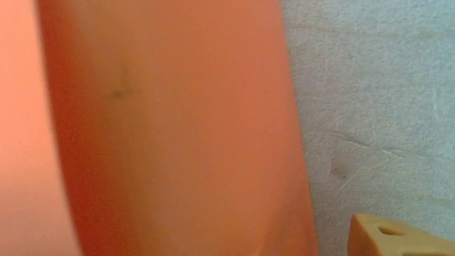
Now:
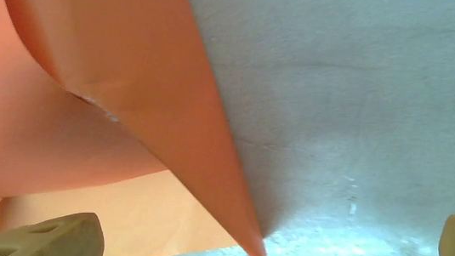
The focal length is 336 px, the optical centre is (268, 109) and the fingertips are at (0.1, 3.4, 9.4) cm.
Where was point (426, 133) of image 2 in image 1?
out of view
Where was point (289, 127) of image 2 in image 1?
[430, 126]
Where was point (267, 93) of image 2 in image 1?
[400, 76]
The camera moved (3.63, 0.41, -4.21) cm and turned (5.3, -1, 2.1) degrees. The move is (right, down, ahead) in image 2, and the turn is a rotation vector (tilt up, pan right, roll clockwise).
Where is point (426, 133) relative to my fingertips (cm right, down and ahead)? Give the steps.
Match in image 1: out of view, so can't triangulate
Estimated depth ≈ 11.3 cm
Right of the camera = (x - centre x) * depth / focal length = (426 - 268) * 11.3 / 336 = 5.3 cm
Down from the camera = (y - centre y) * depth / focal length = (133 - 109) * 11.3 / 336 = 0.8 cm
Offset = (right, down, depth) - fingertips = (5.3, 0.8, 11.3) - (0.1, 3.4, 9.4) = (5.2, -2.6, 1.9) cm
Between the fingers? no
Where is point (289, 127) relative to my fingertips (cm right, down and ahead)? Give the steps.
Match in image 1: (430, 126)
Lens distortion: small
Without the rotation = (430, 126) rotated by (-5.3, 1, -2.1) degrees = (440, 151)
Parallax in x = 440 - 289 = 151 px
Pixels from centre = 440 - 268 = 172 px
Depth = (focal length * move right - pixels from centre * move ahead) / parallax = (336 * 3.63 - 172 * (-4.21)) / 151 = (1219.68 - (-724.12)) / 151 = 1943.8 / 151 = 12.9 cm
Right of the camera = (x - centre x) * depth / focal length = (289 - 268) * 12.9 / 336 = 0.8 cm
Down from the camera = (y - centre y) * depth / focal length = (127 - 109) * 12.9 / 336 = 0.7 cm
Offset = (right, down, depth) - fingertips = (0.8, 0.7, 12.9) - (0.1, 3.4, 9.4) = (0.7, -2.7, 3.5) cm
Between the fingers? no
